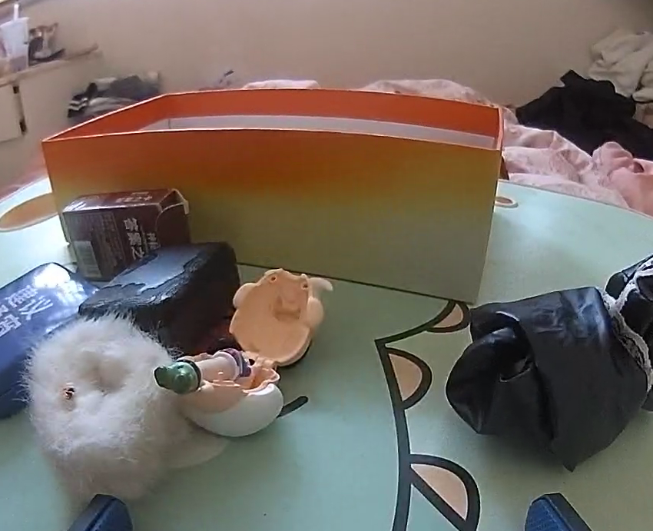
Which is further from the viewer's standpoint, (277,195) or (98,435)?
(277,195)

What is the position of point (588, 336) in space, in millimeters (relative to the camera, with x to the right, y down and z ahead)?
(71, 16, 113)

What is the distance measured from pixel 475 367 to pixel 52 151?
0.24m

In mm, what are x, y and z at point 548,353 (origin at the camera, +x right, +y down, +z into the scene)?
(57, 21, 111)

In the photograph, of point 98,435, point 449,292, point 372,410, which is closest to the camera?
point 98,435

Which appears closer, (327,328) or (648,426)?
(648,426)

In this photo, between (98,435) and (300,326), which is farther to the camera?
(300,326)

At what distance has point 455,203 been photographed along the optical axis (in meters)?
0.18

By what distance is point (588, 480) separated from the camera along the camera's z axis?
116mm

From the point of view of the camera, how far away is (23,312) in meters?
0.16

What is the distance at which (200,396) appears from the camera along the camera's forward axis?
0.404ft

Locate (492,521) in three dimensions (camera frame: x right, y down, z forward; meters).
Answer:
(0.045, 0.067, 0.107)

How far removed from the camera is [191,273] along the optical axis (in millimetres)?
164

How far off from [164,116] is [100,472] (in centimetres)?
28.4

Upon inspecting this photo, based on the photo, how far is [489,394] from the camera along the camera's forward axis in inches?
4.85

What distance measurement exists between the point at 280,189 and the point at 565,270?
0.15m

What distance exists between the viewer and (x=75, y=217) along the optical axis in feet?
0.68

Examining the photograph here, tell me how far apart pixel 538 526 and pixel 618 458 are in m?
0.05

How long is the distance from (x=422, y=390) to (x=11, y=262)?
265 mm

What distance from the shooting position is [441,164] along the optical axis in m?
0.17

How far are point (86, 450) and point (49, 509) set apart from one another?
0.111 ft

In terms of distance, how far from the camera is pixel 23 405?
145 millimetres

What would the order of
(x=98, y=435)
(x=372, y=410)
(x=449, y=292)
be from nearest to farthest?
(x=98, y=435)
(x=372, y=410)
(x=449, y=292)
